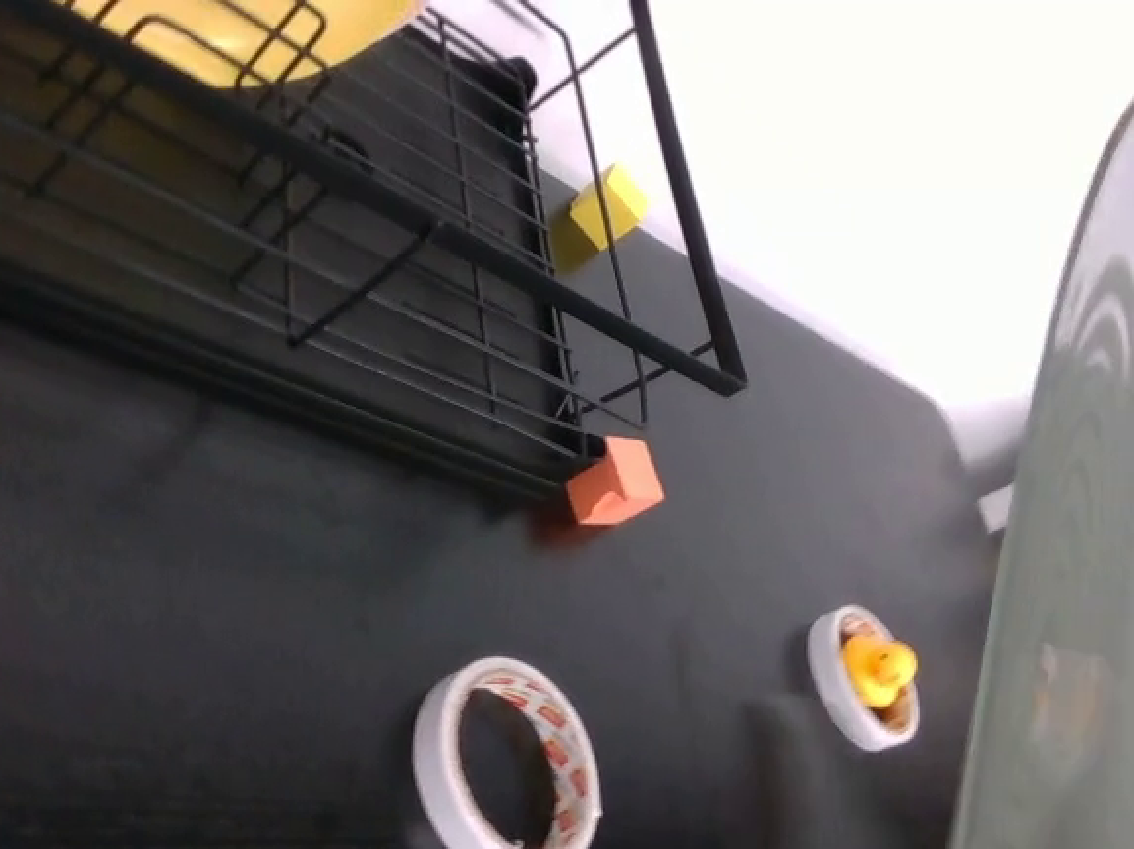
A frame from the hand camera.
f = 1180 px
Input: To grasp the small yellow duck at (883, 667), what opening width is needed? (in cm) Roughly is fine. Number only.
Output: 4
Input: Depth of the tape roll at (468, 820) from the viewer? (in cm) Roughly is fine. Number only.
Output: 9
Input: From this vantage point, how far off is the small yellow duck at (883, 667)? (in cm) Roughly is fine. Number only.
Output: 78
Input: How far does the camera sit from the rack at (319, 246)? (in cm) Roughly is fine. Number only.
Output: 60
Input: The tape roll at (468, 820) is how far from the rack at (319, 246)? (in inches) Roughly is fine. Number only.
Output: 21
